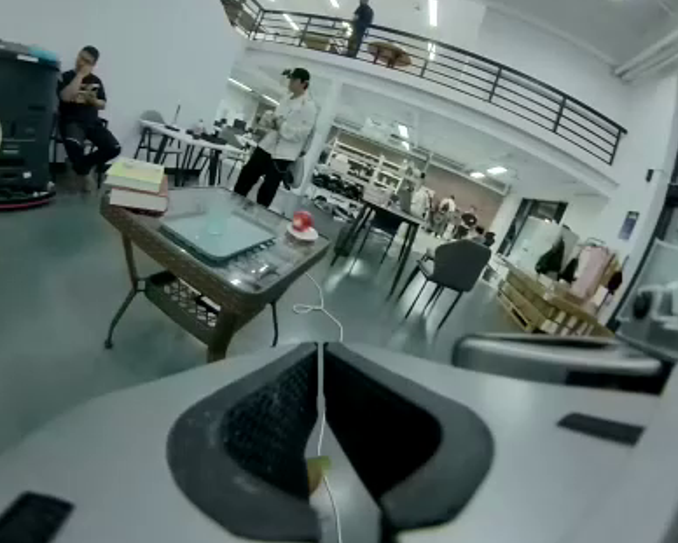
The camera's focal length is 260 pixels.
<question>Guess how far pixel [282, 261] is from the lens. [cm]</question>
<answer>75.2 centimetres</answer>
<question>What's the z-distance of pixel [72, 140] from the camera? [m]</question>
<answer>1.227 metres</answer>
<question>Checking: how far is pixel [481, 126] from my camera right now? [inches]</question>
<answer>144.7 inches</answer>
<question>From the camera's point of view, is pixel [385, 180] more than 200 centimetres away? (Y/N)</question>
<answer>Y</answer>
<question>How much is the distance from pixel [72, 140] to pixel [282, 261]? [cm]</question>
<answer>206.7 centimetres</answer>
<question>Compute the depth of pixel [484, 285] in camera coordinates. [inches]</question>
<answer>177.2 inches</answer>
